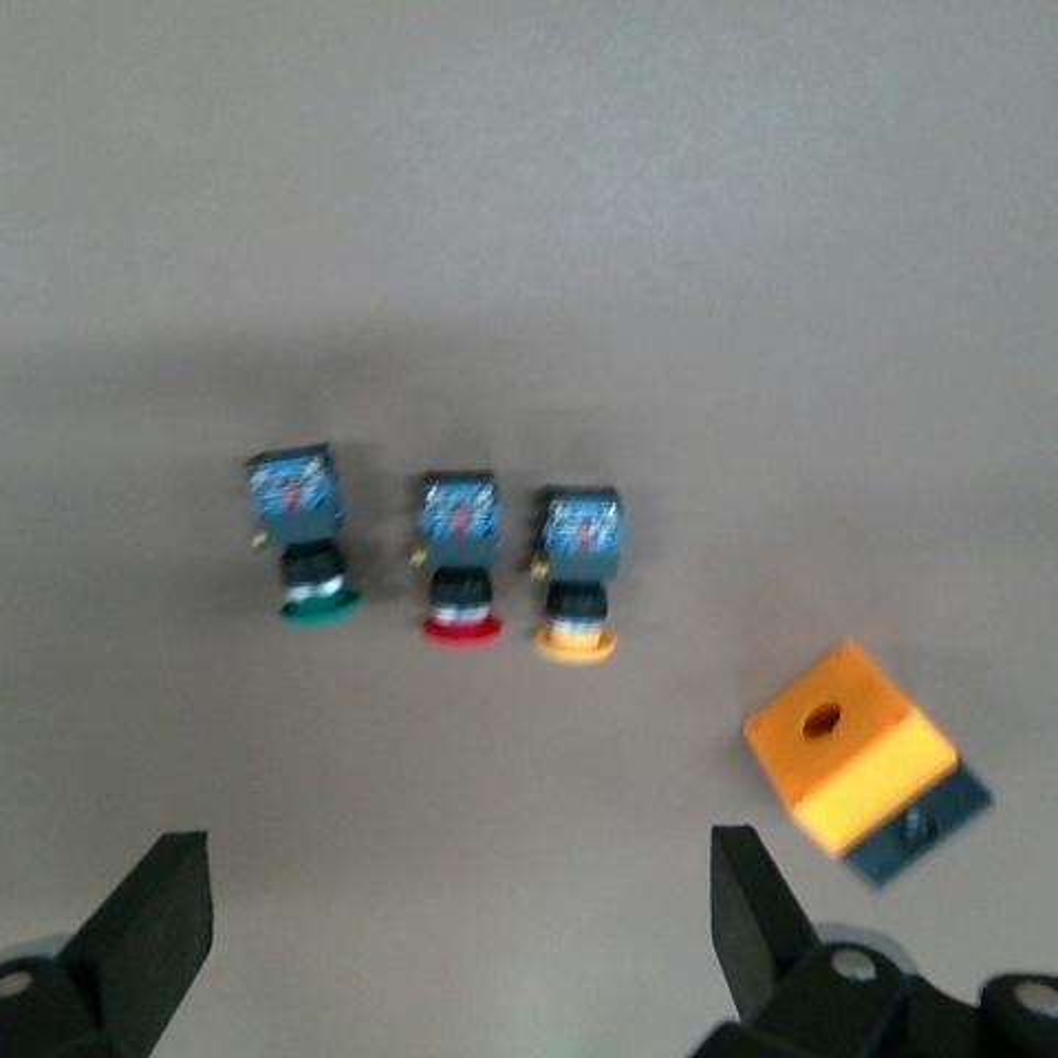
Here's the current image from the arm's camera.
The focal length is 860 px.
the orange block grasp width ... 7 centimetres.
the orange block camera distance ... 38 centimetres.
